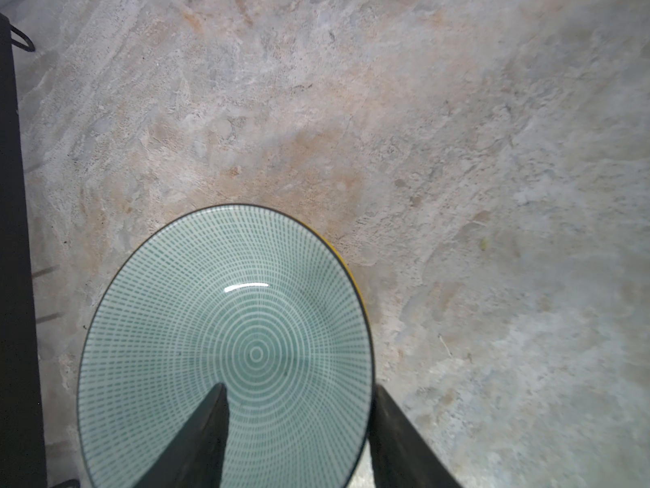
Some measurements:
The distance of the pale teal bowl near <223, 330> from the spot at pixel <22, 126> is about two hundred ninety-seven millimetres.
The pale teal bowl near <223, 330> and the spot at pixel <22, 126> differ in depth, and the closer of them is the pale teal bowl near <223, 330>.
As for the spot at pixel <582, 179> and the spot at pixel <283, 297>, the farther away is the spot at pixel <582, 179>.
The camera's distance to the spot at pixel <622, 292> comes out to one hundred forty-eight millimetres.
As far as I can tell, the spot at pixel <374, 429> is eighty-nine millimetres from the camera.
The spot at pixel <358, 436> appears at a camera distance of eighty-six millimetres.
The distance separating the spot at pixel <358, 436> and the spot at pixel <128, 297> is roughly one hundred six millimetres.
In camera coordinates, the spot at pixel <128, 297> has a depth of one hundred twelve millimetres.
